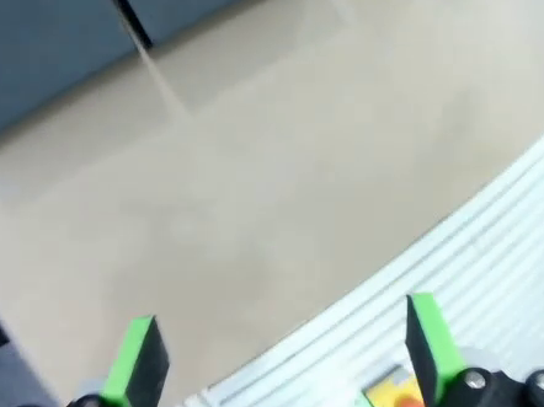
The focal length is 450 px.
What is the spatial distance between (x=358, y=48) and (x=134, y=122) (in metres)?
0.273

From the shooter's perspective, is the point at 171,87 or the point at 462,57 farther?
the point at 462,57

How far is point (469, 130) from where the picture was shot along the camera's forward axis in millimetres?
527

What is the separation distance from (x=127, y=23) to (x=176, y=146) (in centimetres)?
14.3

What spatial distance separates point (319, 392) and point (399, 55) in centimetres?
49.0

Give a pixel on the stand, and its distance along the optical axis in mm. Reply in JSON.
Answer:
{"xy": [4, 9], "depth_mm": 353}

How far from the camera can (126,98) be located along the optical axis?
458mm

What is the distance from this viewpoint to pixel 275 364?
2.041 feet

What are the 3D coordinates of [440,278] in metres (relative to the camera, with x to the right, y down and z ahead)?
(0.266, 0.120, 0.668)

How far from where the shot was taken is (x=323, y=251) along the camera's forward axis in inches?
19.35

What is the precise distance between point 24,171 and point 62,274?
0.121m

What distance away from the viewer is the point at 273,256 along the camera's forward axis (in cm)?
48.2

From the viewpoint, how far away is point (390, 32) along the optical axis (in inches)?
20.09

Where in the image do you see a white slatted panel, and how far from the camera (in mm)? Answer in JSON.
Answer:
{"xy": [496, 255], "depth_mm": 686}

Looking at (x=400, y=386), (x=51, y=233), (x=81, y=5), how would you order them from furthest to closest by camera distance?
(x=400, y=386), (x=51, y=233), (x=81, y=5)

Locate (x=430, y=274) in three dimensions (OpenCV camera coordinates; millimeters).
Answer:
(248, 113, 665)

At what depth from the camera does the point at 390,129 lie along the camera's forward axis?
508 mm

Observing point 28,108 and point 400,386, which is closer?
point 28,108

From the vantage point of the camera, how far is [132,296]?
455 millimetres
